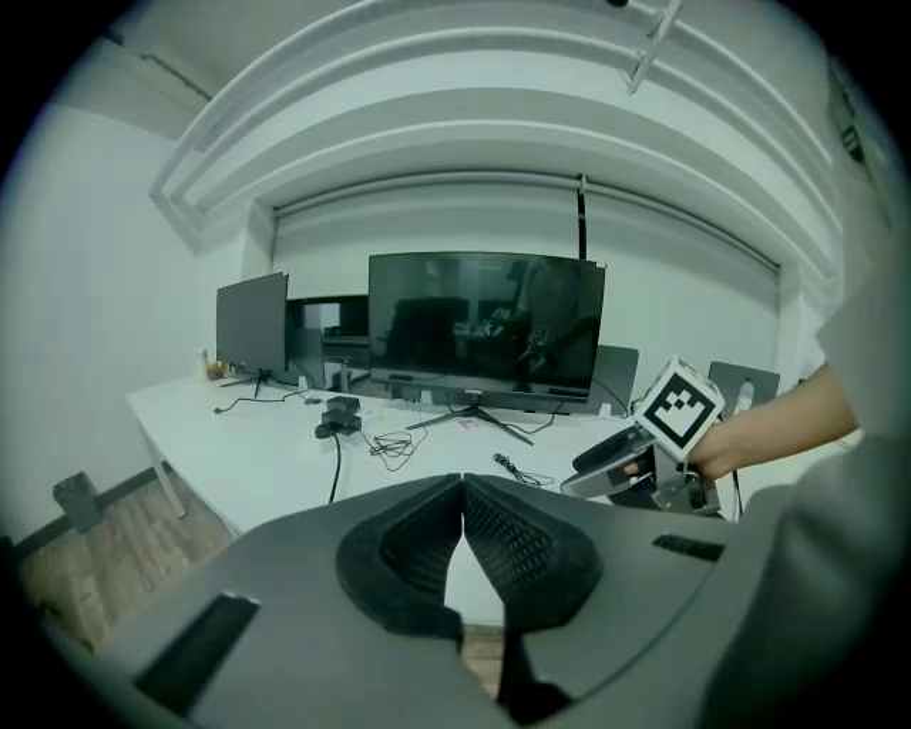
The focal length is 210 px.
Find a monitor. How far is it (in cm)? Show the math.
Position in the image: (457, 322)
Opposite edges: (479, 395), (488, 254)
Size in pixels = sqrt((488 - 479)**2 + (395 - 254)**2) = 141 px
Real size ~ 36.2 cm
Depth = focal length * real size / size in pixels = 210 * 36.2 / 141 = 53.9 cm
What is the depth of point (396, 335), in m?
0.574
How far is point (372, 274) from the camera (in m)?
0.548
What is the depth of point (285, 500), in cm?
27.0
